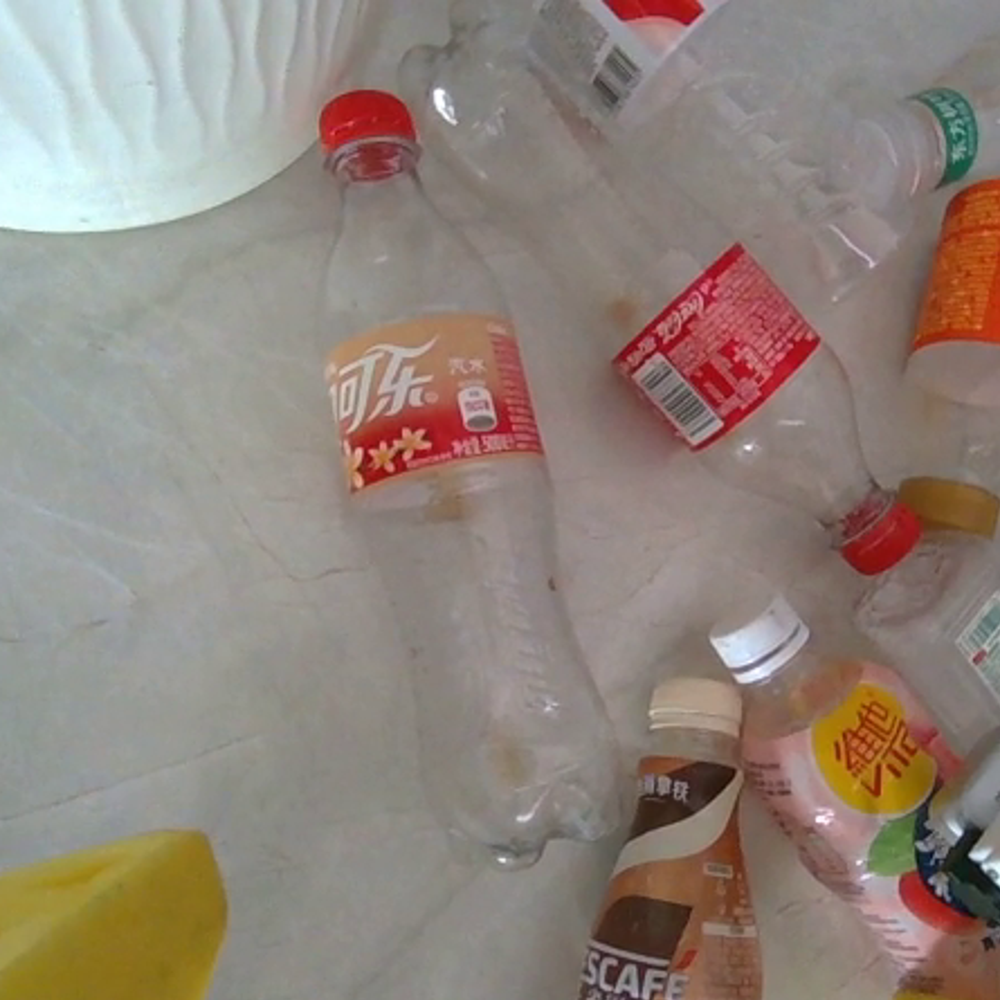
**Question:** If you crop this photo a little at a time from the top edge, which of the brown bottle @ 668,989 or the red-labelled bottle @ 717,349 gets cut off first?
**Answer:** The red-labelled bottle

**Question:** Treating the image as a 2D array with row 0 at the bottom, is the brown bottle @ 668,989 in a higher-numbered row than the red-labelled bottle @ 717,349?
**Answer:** No

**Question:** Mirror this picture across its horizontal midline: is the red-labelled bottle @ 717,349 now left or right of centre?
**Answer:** Right

